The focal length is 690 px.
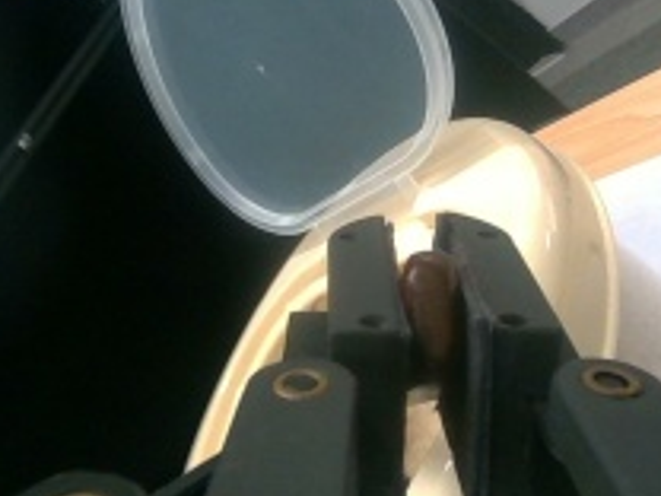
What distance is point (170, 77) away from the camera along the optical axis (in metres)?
0.29

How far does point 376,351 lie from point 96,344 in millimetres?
1233

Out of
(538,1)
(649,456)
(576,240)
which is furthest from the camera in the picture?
(538,1)

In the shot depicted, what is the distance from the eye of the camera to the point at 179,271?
1329 mm

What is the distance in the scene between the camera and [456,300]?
91mm

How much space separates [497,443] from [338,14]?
159 mm

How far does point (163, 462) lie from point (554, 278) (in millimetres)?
1208

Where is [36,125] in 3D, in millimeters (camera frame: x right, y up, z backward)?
(-527, 221, -1253)

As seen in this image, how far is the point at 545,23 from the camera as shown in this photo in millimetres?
1924

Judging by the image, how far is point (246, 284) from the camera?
1391mm

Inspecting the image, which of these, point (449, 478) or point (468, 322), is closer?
point (468, 322)

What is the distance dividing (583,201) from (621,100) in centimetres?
34.2

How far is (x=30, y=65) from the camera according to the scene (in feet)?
4.17

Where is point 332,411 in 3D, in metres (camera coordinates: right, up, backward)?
(0.000, -0.016, -0.068)

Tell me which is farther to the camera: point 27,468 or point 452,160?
point 27,468

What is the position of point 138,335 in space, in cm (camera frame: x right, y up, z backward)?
(-34.7, -15.8, -127.0)

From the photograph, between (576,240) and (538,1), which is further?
(538,1)

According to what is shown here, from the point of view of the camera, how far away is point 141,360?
126.5 cm

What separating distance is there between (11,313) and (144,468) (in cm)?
35.4

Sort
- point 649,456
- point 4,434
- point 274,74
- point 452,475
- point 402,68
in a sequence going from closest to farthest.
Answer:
point 649,456 < point 452,475 < point 402,68 < point 274,74 < point 4,434

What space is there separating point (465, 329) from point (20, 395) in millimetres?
1213

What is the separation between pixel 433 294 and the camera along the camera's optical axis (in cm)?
9.3

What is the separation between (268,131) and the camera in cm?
27.4
